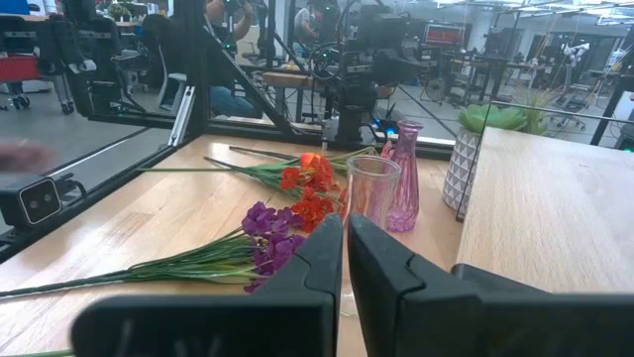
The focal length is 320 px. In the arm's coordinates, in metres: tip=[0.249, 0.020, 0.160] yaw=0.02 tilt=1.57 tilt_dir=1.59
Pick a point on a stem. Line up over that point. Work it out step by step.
Stem: pixel (120, 276)
Where the gripper would land: below the image
Error right in the image ≈ -0.187 m
Error up in the image ≈ 0.160 m
Image right, in the arm's axes = (cos(yaw), sin(yaw)) = (cos(0.02), sin(0.02)) = (1.000, 0.020)
Image up, in the arm's axes = (-sin(yaw), cos(yaw)) = (-0.020, 1.000)
Move = error right × image right + error up × image up = -0.187 × (1.000, 0.020) + 0.160 × (-0.020, 1.000) = (-0.190, 0.156) m
Target = tip + move = (0.249, 0.020) + (-0.190, 0.156) = (0.059, 0.176) m
Length of the move = √((-0.190)² + 0.156²) = 0.246 m
Lined up to begin with (within 0.02 m)? 0.246 ≥ 0.02, so no
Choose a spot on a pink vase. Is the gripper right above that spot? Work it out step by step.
Pink vase: pixel (403, 208)
Where the gripper would land: below the image
Error right in the image ≈ 0.120 m
Error up in the image ≈ 0.298 m
Image right, in the arm's axes = (cos(yaw), sin(yaw)) = (cos(0.02), sin(0.02)) = (1.000, 0.020)
Image up, in the arm's axes = (-sin(yaw), cos(yaw)) = (-0.020, 1.000)
Move = error right × image right + error up × image up = 0.120 × (1.000, 0.020) + 0.298 × (-0.020, 1.000) = (0.114, 0.300) m
Target = tip + move = (0.249, 0.020) + (0.114, 0.300) = (0.363, 0.320) m
Length of the move = √(0.114² + 0.300²) = 0.321 m
Lined up (within 0.02 m)? 0.321 ≥ 0.02, so no
